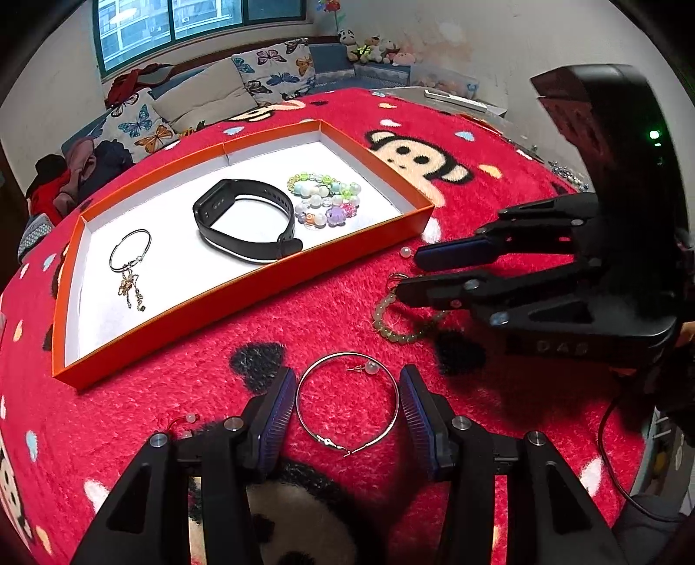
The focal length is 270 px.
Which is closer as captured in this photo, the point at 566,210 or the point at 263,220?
the point at 566,210

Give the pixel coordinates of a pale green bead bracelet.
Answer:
[401,321]

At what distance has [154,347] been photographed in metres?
0.133

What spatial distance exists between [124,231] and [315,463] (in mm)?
267

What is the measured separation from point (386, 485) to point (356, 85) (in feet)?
7.184

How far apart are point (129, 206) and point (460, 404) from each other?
0.347m

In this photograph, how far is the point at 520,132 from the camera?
43.0 cm

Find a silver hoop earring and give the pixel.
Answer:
(347, 401)

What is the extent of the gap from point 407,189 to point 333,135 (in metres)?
0.126

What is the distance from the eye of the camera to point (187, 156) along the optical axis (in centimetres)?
21.2

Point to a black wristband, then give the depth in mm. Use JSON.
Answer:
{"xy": [243, 226], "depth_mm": 195}

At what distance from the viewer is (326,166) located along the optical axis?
248mm

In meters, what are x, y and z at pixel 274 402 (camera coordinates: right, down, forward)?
(-0.028, 0.037, 0.092)

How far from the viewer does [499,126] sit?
1.376ft

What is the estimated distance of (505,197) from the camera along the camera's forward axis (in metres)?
0.241

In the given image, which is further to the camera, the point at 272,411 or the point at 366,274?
the point at 366,274

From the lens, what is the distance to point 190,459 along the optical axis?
6.2 cm

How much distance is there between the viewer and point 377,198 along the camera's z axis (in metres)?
0.224

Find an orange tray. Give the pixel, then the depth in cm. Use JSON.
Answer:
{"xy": [243, 293], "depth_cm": 14.6}

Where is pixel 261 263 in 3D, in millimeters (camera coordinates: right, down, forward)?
(-60, -27, 176)

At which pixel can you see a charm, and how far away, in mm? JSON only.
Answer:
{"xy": [130, 257], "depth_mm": 174}

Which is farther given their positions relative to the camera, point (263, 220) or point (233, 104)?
point (233, 104)

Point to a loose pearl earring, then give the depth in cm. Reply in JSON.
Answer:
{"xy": [405, 252], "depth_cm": 19.0}
